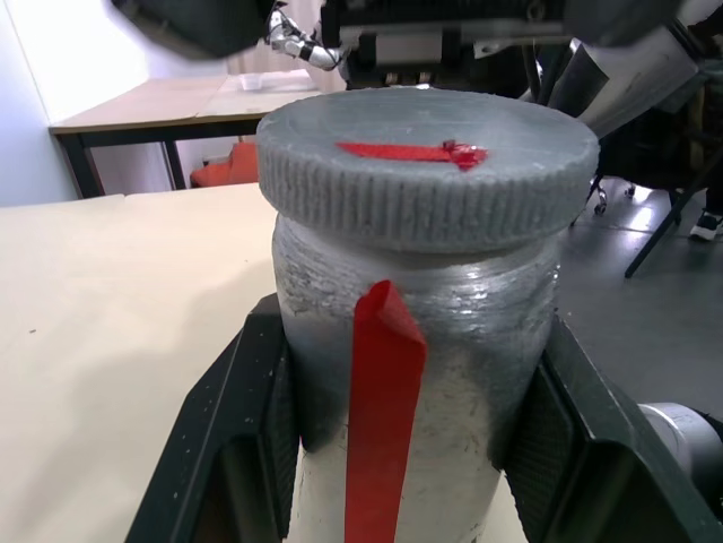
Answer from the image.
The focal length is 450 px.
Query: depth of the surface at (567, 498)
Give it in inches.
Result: 2.4 in.
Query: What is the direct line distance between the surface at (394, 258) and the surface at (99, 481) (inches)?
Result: 10.4 in.
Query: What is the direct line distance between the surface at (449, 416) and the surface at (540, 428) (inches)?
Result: 0.6 in.
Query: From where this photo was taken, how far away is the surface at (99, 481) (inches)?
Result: 9.5 in.
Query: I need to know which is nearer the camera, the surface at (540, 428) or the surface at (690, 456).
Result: The surface at (540, 428).
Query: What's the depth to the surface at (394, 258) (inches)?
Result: 2.2 in.
